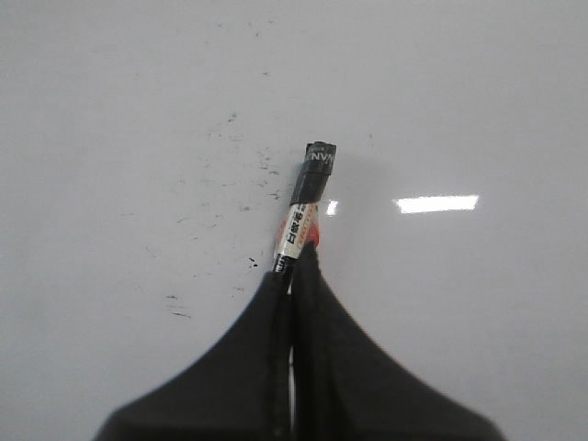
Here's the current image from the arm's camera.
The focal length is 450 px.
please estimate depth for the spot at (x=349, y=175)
roughly 32.8 centimeters
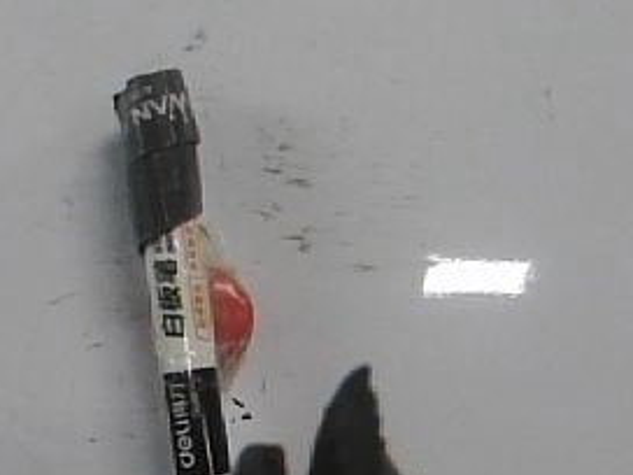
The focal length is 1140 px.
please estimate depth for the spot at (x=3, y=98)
roughly 33.2 centimeters
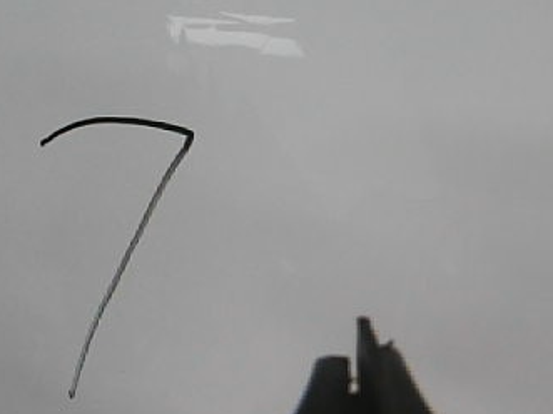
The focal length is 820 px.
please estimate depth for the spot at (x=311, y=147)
roughly 39.1 centimeters
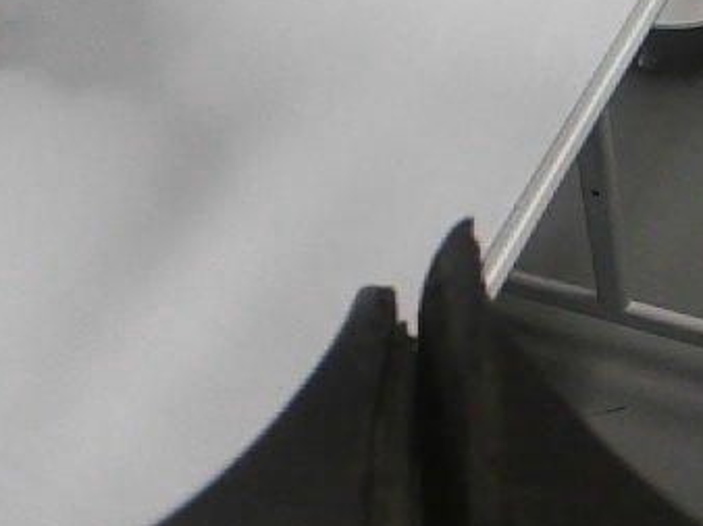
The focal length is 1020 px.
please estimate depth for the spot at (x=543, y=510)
roughly 7.6 centimeters
